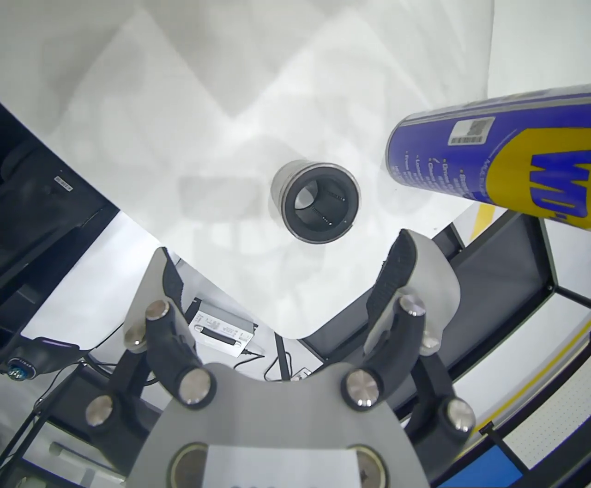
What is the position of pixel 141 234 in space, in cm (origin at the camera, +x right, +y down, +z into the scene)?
(-28.8, -0.3, 44.0)

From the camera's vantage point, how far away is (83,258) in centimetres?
41.2

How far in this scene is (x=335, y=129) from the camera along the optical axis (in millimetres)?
186

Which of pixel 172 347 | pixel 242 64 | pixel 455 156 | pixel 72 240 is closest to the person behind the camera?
pixel 172 347

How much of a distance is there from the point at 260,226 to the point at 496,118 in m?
0.177

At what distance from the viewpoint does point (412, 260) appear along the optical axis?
87 mm

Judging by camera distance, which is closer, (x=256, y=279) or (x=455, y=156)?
(x=455, y=156)

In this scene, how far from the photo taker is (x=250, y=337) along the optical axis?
34.71 inches

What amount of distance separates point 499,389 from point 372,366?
242.6 cm

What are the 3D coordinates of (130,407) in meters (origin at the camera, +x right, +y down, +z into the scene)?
(-0.047, 0.053, 0.065)

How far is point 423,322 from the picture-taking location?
0.231 ft

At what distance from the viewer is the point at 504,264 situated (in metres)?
0.538

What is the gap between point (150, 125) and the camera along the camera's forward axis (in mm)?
168

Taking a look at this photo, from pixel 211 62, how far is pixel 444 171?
18.3cm

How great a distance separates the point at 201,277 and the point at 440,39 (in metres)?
0.876

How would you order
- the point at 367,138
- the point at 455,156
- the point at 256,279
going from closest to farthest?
the point at 455,156
the point at 367,138
the point at 256,279

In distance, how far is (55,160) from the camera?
17.70 inches

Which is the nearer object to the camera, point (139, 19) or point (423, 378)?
point (423, 378)

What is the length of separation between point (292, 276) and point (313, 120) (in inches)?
5.80

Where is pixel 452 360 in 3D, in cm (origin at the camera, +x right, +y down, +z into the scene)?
(50.6, 37.2, 62.0)

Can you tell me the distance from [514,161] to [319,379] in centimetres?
12.9

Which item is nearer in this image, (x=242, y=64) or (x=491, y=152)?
(x=491, y=152)

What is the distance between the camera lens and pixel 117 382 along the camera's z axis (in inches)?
2.75
